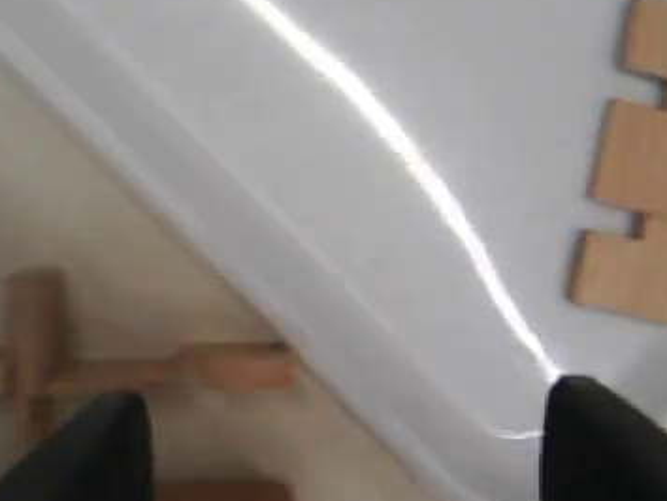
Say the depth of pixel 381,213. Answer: 21.8 centimeters.
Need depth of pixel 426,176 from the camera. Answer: 21.9 centimeters.
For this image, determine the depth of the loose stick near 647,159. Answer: 22.4 centimeters.
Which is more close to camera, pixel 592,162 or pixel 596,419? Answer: Pixel 596,419.
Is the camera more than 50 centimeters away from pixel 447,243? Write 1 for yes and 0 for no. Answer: 0
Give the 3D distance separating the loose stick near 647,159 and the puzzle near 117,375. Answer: 13.4 centimeters.
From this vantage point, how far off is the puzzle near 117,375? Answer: 20.5 centimeters.
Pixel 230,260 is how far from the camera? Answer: 21.3 centimeters.
